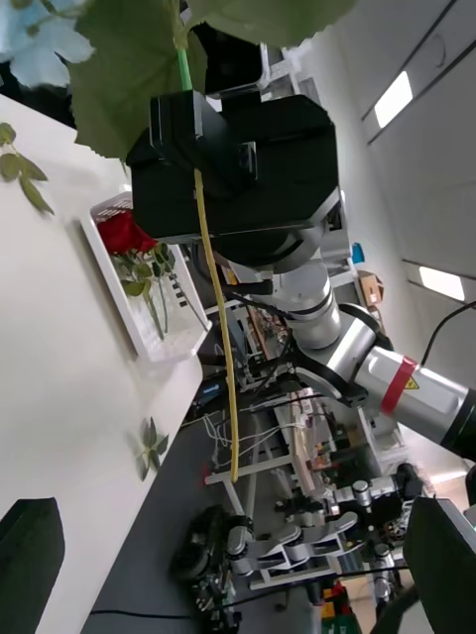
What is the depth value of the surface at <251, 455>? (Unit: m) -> Roughly 3.651 m
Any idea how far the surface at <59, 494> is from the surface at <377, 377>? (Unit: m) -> Roughly 0.446 m
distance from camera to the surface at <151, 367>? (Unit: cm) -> Roughly 79.1 cm
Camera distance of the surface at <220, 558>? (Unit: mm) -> Roughly 2210 mm
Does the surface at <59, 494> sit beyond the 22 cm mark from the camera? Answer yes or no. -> Yes
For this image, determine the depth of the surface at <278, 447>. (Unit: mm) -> Roughly 4528 mm
